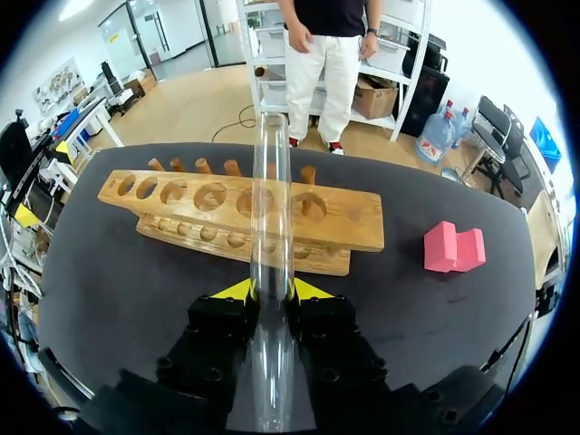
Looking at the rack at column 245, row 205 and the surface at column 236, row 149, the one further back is the surface at column 236, row 149.
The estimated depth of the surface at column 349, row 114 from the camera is 40in.
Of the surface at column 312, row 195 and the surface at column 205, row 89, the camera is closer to the surface at column 312, row 195.
